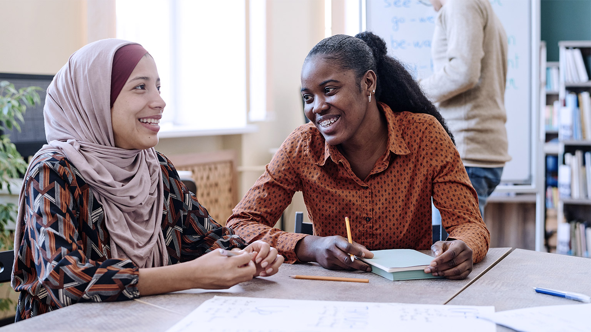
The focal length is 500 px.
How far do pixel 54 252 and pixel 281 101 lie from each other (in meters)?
3.23

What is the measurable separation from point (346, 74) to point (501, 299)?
0.74m

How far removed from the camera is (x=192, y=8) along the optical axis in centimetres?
342

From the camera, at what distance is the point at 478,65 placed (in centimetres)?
221

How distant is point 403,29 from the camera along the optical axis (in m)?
3.05

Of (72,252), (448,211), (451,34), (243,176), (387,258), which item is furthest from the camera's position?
(243,176)

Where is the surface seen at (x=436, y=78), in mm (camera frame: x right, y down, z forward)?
(633, -394, 2262)

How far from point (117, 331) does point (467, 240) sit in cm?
86

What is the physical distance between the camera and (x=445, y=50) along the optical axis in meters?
2.36

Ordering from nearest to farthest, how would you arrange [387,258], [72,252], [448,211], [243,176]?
[72,252]
[387,258]
[448,211]
[243,176]

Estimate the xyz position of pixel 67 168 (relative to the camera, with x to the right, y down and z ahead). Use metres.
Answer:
(-0.49, 0.01, 1.08)

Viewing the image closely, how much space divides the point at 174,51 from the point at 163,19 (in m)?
0.22

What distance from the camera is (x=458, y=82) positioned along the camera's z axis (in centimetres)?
222

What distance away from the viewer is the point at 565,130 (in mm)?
4156

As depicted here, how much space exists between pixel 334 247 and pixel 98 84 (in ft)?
2.24

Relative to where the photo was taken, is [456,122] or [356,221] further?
[456,122]

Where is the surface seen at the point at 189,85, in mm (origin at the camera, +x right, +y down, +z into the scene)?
(-724, -553, 3445)

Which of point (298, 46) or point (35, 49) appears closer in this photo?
point (35, 49)

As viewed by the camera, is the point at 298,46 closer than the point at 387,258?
No

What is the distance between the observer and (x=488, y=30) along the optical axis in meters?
2.26

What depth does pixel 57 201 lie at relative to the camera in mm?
1017

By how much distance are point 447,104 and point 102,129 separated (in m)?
1.65

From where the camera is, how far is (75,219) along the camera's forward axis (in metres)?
1.05
